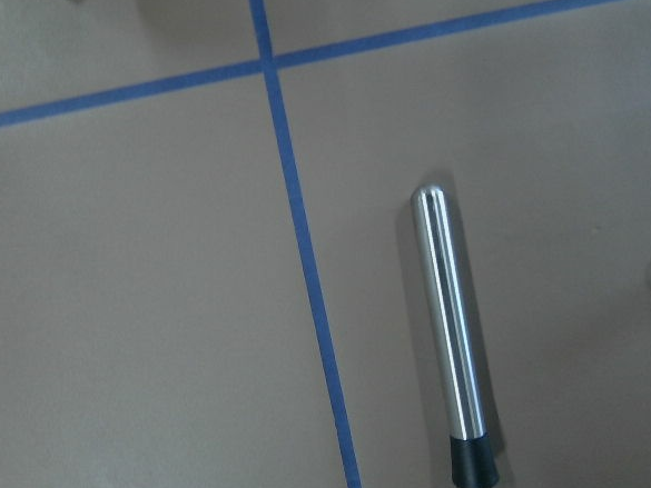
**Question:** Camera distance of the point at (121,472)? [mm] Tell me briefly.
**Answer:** 374 mm, roughly.

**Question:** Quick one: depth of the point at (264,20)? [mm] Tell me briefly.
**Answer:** Roughly 361 mm from the viewpoint.

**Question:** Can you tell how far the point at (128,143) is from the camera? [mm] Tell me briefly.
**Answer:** Looks like 365 mm.

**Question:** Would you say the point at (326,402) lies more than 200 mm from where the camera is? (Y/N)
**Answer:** Y

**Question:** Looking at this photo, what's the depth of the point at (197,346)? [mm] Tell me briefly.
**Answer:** Somewhere near 371 mm.

